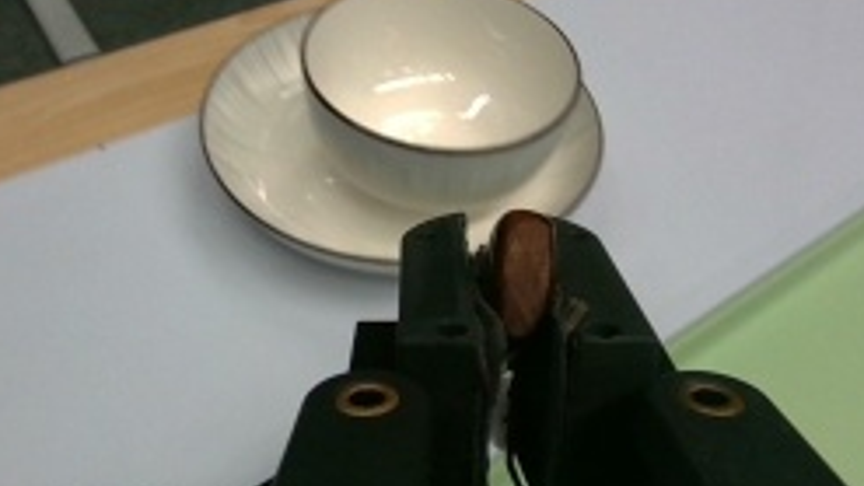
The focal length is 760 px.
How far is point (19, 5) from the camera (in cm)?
148.6
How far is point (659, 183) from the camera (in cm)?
37.5
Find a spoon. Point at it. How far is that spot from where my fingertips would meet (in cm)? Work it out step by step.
Where the fingertips would meet: at (488, 306), depth ≈ 11.4 cm
Spoon: at (526, 263), depth ≈ 9.2 cm
Forward = object depth - fingertip depth = 9.2 - 11.4 = -2.2 cm
Right of the fingertips ≈ 0.3 cm
Down from the fingertips ≈ -0.7 cm
Total distance = √(forward² + right² + down²) = √((-2.2)² + 0.3² + (-0.7)²) = 2.3 cm
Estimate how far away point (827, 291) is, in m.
0.333
